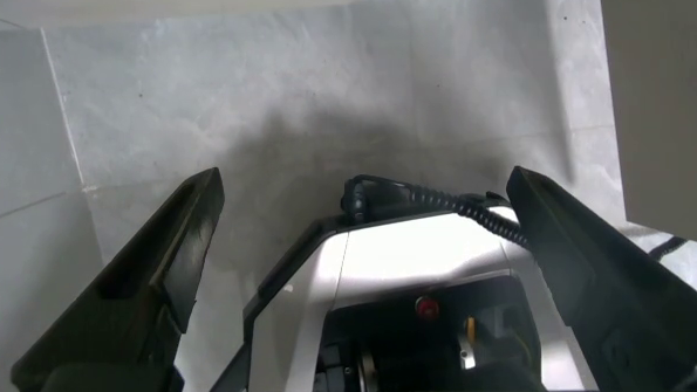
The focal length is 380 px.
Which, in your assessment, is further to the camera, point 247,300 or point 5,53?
point 247,300

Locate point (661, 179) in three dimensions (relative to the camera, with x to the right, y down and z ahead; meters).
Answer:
(0.482, -0.025, 0.594)

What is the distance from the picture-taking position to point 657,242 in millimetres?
780

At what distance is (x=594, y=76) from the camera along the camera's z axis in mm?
725

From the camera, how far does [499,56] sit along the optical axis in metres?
0.67

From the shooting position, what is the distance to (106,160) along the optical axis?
585 millimetres

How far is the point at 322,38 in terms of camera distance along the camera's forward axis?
598mm

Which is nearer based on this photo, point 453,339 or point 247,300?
point 453,339

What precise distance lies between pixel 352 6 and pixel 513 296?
0.48 m

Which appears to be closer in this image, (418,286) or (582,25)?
(418,286)

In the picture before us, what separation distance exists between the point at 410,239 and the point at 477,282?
0.11 meters

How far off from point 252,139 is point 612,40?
595 millimetres

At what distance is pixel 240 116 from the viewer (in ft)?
1.99

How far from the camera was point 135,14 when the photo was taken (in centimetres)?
48.7

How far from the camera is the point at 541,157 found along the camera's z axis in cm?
75.0

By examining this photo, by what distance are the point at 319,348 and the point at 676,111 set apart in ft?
1.93

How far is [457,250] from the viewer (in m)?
0.46

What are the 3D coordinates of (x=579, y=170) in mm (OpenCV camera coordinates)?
(467, -52, 779)

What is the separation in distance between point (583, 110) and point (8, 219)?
3.024 ft

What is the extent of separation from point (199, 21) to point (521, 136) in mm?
590

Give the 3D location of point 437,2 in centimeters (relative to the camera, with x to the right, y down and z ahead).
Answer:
(14.4, -31.3, 62.2)
